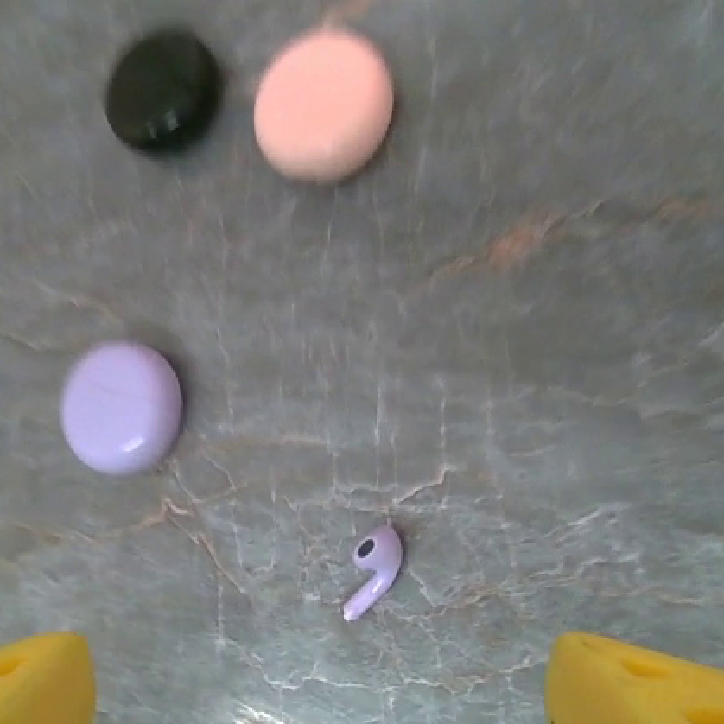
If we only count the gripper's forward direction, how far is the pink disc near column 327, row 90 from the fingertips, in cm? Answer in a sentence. The approach-axis offset between the TCP and the pink disc near column 327, row 90 is 18 cm.
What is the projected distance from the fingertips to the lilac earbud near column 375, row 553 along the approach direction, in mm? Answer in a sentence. Depth-wise, along the approach, the lilac earbud near column 375, row 553 lies in front of the fingers by 95 mm.
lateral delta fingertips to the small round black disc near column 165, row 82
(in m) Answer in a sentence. Lining my fingers up with the small round black disc near column 165, row 82 takes a sideways move of 0.06 m to the left.
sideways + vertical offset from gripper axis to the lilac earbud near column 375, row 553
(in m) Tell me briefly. Shift 0.02 m to the right and 0.06 m down.
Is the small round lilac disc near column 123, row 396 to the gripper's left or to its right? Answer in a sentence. Relative to my fingers, the small round lilac disc near column 123, row 396 is on my left.
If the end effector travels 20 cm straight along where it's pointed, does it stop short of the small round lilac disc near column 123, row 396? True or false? False
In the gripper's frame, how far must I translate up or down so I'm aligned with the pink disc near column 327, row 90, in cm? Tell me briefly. Move 7 cm up.
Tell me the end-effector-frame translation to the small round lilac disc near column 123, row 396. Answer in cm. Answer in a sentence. Move 7 cm to the left, 3 cm down and 15 cm forward.
